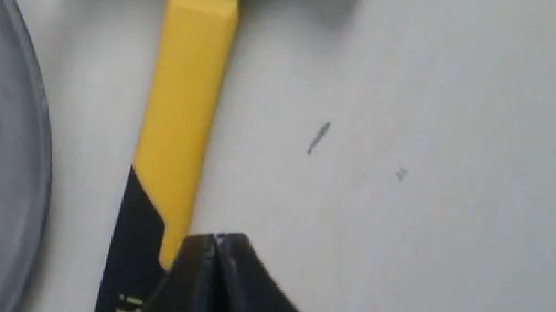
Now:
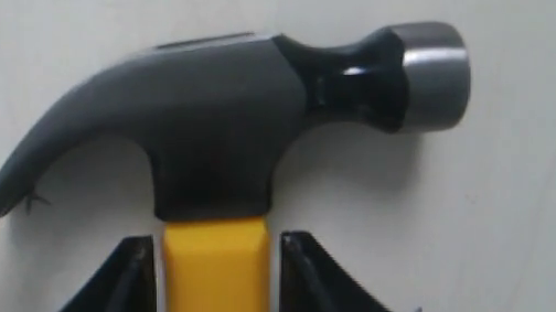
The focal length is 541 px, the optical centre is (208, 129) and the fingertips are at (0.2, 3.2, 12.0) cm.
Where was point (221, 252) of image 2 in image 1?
[204, 12]
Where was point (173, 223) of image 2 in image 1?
out of view
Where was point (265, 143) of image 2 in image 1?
out of view
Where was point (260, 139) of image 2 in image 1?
out of view
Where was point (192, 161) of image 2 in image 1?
out of view
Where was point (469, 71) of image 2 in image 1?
out of view
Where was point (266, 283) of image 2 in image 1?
[228, 52]
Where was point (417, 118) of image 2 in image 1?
out of view
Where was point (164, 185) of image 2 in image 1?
out of view
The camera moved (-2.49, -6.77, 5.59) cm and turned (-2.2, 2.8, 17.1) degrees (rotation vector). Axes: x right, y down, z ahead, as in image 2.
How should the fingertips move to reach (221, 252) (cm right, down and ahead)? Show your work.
Match in image 1: (204, 12)
Lens distortion: small
Corrected for the turn = (204, 12) rotated by (2.2, -2.8, -17.1) degrees = (140, 0)
Shift in y = 0 - 252 = -252 px
Pixels from centre = 0 - 129 = -129 px
Depth = (focal length * move down - pixels from centre * move ahead) / shift = (541 * (-6.77) - (-129) * 5.59) / (-252) = (-3662.57 - (-721.11)) / (-252) = -2941.46 / (-252) = 11.7 cm
Right of the camera = (x - centre x) * depth / focal length = (221 - 208) * 11.7 / 541 = 0.3 cm
Down from the camera = (y - centre y) * depth / focal length = (252 - 129) * 11.7 / 541 = 2.7 cm
From the fingertips = (right, down, depth) - fingertips = (0.3, 2.7, 11.7) - (0.2, 3.2, 12.0) = (0.1, -0.5, -0.3) cm
Would closing now pinch that exact spot? yes
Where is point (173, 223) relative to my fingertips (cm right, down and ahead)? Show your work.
Match in image 1: out of view, so can't triangulate
Depth by eye ~ 11.7 cm
Right of the camera = (x - centre x) * depth / focal length = (173 - 208) * 11.7 / 541 = -0.8 cm
Down from the camera = (y - centre y) * depth / focal length = (223 - 129) * 11.7 / 541 = 2.0 cm
From the fingertips = (right, down, depth) - fingertips = (-0.8, 2.0, 11.7) - (0.2, 3.2, 12.0) = (-1.0, -1.2, -0.3) cm
Would closing now pinch that exact spot? maybe
